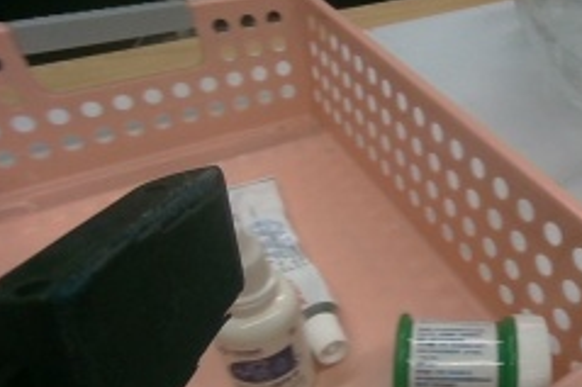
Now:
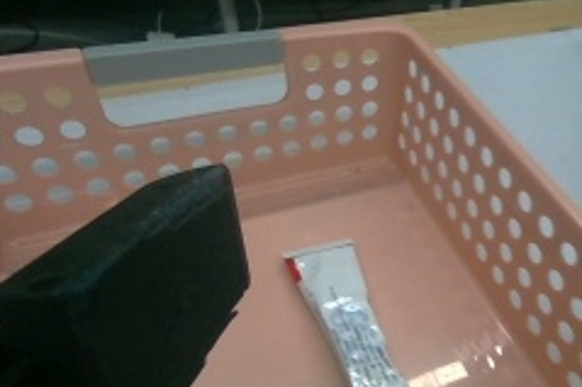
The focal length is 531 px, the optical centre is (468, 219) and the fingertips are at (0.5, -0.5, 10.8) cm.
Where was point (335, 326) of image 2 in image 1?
[253, 233]
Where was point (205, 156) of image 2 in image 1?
[136, 119]
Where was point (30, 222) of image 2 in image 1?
out of view
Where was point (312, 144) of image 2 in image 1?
[235, 104]
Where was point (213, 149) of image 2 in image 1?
[142, 112]
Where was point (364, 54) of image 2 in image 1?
[268, 16]
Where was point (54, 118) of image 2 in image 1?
out of view
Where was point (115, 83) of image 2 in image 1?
[41, 51]
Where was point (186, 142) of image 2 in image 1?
[116, 105]
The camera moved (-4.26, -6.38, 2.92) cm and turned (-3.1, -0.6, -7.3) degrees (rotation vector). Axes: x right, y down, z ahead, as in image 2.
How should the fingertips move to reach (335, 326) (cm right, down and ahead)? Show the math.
Match in image 1: (253, 233)
Lens distortion: small
Without the rotation = (253, 233) rotated by (3.1, 0.6, 7.3) degrees = (261, 177)
Shift in y = 177 − 326 = -149 px
Pixels from centre = 177 − 219 = -42 px
Depth = (focal length × move down − pixels from centre × move ahead) / shift = (531 × (-6.38) − (-42) × 2.92) / (-149) = (-3387.78 − (-122.64)) / (-149) = -3265.14 / (-149) = 21.9 cm
Right of the camera = (x − centre x) × depth / focal length = (335 − 468) × 21.9 / 531 = -5.5 cm
Down from the camera = (y − centre y) × depth / focal length = (326 − 219) × 21.9 / 531 = 4.4 cm
From the fingertips = (right, down, depth) − fingertips = (-5.5, 4.4, 21.9) − (0.5, -0.5, 10.8) = (-6.0, 4.9, 11.1) cm
Between the fingers? no
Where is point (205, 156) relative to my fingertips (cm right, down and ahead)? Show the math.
Match in image 1: (136, 119)
Lens distortion: small
Without the rotation = (136, 119) rotated by (3.1, 0.6, 7.3) degrees = (156, 48)
Shift in y = 48 − 156 = -108 px
Pixels from centre = 48 − 219 = -171 px
Depth = (focal length × move down − pixels from centre × move ahead) / shift = (531 × (-6.38) − (-171) × 2.92) / (-108) = (-3387.78 − (-499.32)) / (-108) = -2888.46 / (-108) = 26.7 cm
Right of the camera = (x − centre x) × depth / focal length = (205 − 468) × 26.7 / 531 = -13.2 cm
Down from the camera = (y − centre y) × depth / focal length = (156 − 219) × 26.7 / 531 = -3.2 cm
From the fingertips = (right, down, depth) − fingertips = (-13.2, -3.2, 26.7) − (0.5, -0.5, 10.8) = (-13.7, -2.7, 15.9) cm
Between the fingers? no
